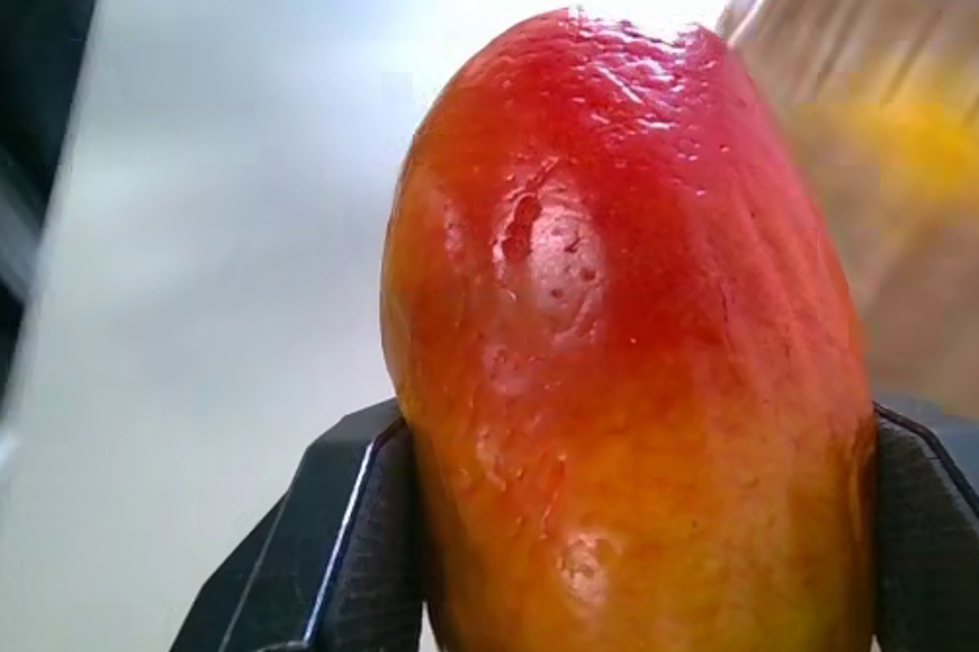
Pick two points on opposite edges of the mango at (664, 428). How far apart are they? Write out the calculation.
True size ≈ 4.6 cm
Edges: (422, 472), (868, 391)
Apparent size = √((868 - 422)² + (472 - 391)²) = 453 px
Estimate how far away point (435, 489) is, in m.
0.076
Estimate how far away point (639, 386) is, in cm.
6.9
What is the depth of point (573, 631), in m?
0.067
